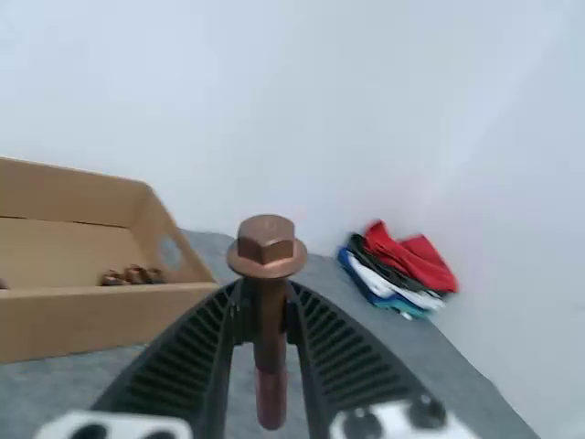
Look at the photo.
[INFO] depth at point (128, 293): 323 mm
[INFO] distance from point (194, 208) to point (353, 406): 526 mm
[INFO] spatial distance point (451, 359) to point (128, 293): 545 mm
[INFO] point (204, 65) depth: 477 mm
